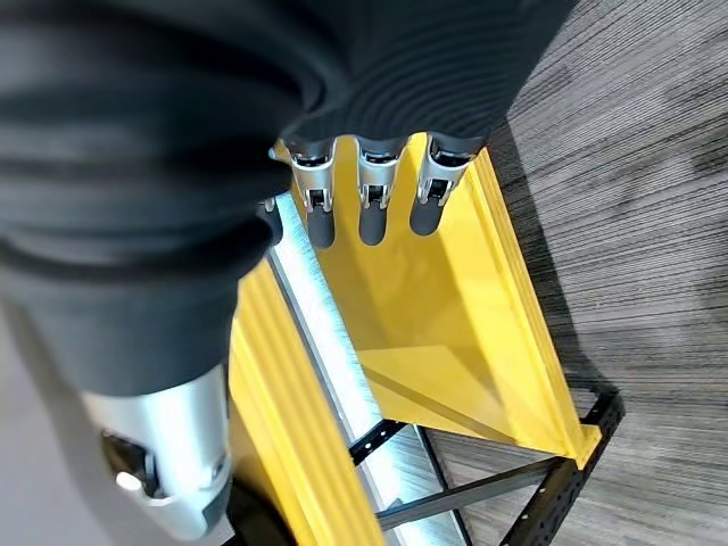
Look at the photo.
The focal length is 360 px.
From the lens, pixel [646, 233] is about 456 mm away.
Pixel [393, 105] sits 71 mm from the camera.
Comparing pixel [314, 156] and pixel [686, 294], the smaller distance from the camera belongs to pixel [314, 156].
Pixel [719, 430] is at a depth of 460 mm.
